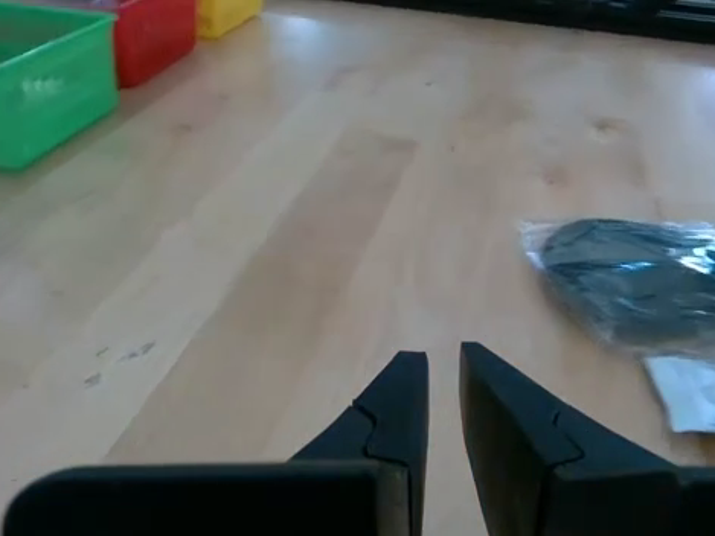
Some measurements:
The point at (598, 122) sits 33.9cm from the camera.
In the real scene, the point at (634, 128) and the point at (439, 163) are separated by 15.1cm, point to point.
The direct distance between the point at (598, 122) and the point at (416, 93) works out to 13.4cm.
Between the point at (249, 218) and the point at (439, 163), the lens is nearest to the point at (249, 218).
